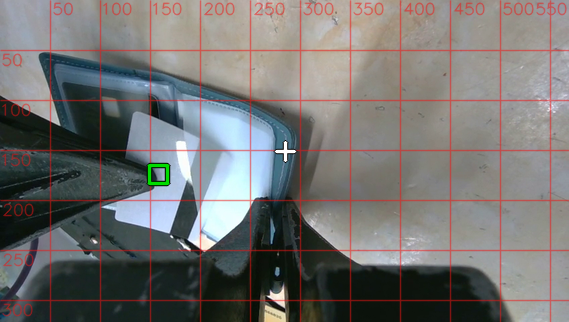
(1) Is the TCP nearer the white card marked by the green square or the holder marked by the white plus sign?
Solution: holder
